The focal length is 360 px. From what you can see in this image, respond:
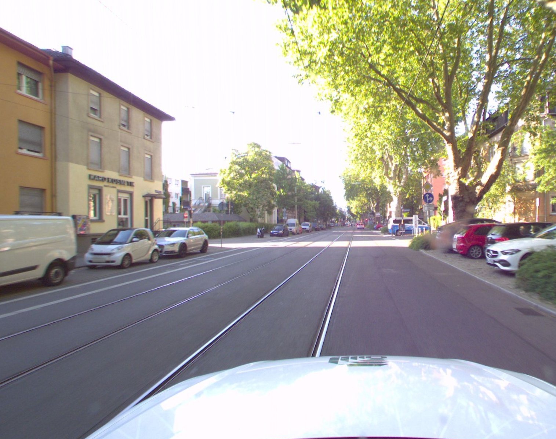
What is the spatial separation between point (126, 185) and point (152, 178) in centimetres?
320

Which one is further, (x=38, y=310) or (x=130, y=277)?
(x=130, y=277)

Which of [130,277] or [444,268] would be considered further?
[130,277]

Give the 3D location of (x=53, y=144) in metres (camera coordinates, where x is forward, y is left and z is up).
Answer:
(21.49, 11.24, 3.85)

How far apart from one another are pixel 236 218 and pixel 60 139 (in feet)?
97.7

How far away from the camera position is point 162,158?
30.4m

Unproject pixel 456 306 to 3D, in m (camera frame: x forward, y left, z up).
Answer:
(6.04, -3.31, -1.59)

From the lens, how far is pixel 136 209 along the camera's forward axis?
88.7 feet

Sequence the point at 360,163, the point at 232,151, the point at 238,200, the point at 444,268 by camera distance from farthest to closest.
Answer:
the point at 232,151 → the point at 238,200 → the point at 360,163 → the point at 444,268

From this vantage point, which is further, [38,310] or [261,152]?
[261,152]

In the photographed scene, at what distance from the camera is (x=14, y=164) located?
1951 cm

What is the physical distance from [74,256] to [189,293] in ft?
18.3

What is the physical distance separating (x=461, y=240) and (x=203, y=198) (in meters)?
53.1

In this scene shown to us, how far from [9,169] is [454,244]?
20.3 meters

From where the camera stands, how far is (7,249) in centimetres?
1029

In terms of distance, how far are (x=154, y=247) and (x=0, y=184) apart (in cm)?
751

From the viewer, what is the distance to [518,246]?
329 inches

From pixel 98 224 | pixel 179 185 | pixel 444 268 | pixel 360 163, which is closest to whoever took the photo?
pixel 444 268

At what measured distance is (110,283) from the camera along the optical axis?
11838mm

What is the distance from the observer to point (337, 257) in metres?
15.5

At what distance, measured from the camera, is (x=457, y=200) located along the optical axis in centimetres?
1802

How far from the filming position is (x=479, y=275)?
9041 mm

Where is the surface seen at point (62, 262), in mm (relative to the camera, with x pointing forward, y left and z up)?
(12216, 6170, -1270)
